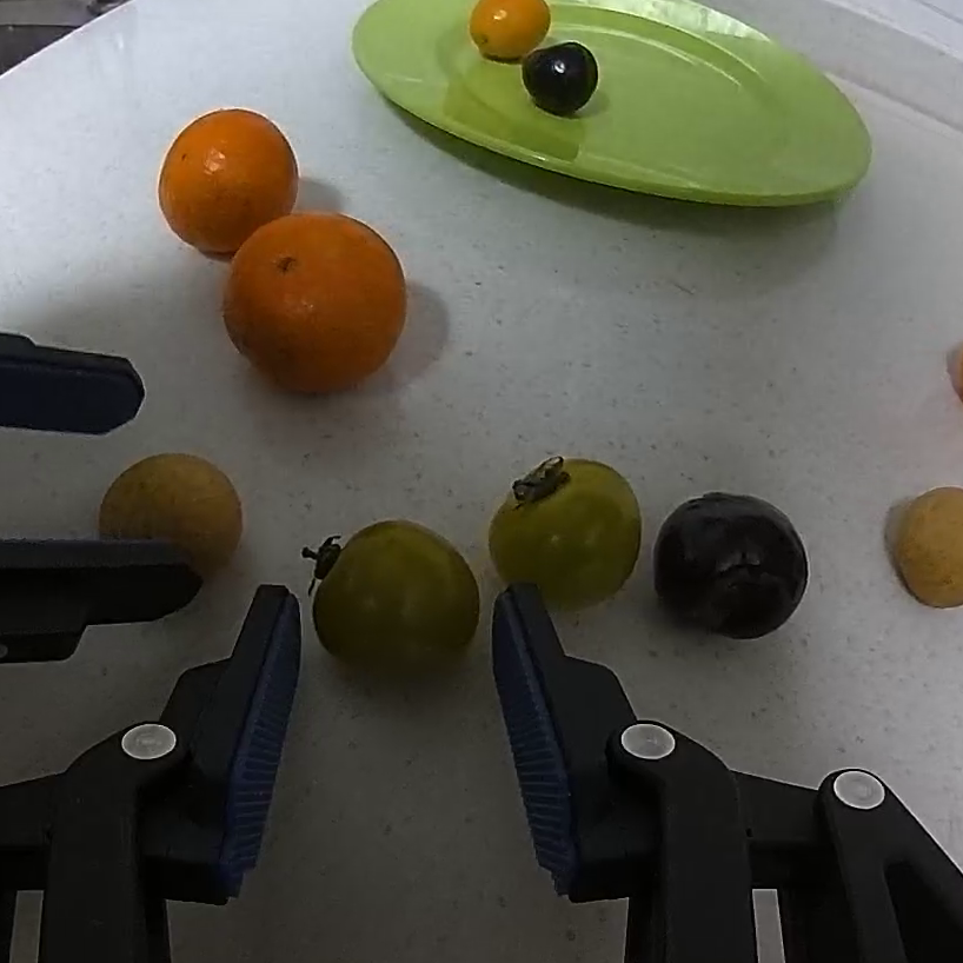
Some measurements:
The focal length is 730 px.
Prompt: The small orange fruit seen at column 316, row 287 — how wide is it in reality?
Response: I'd put it at 4.0cm.

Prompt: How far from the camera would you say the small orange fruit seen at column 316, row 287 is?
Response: Somewhere near 14.6cm.

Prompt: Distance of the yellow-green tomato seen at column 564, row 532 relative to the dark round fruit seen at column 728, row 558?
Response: That's roughly 3.1cm.

